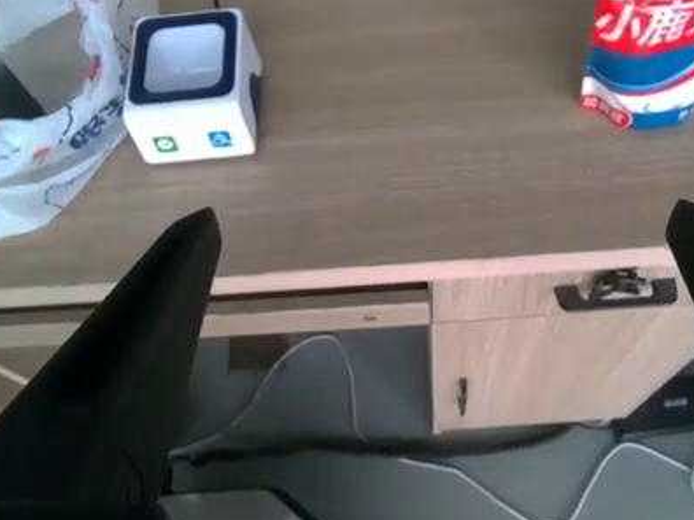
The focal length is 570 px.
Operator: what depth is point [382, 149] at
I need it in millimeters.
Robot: 483mm
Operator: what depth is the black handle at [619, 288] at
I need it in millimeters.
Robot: 460mm
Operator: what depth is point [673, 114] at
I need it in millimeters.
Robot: 450mm
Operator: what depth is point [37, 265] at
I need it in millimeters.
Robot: 465mm
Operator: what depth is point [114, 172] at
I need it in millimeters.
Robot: 505mm
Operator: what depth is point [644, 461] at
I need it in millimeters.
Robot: 1012mm
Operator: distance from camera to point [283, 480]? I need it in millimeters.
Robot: 1059mm
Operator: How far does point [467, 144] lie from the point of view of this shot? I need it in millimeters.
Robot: 476mm
